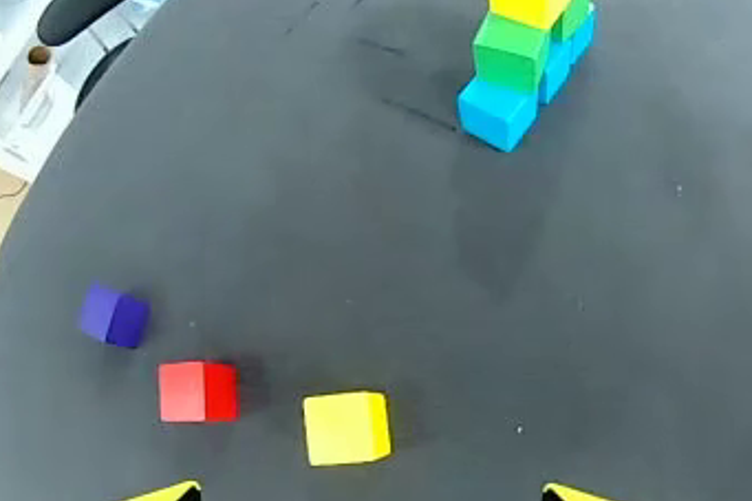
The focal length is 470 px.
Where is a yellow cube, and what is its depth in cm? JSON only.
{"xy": [349, 427], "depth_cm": 19.3}
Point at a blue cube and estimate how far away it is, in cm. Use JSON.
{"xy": [495, 113], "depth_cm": 20.2}
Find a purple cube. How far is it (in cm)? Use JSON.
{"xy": [113, 316], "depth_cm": 24.5}
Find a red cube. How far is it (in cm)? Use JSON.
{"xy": [197, 389], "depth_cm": 21.8}
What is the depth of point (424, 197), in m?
0.234
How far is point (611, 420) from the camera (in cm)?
19.0
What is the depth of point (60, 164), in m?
0.330
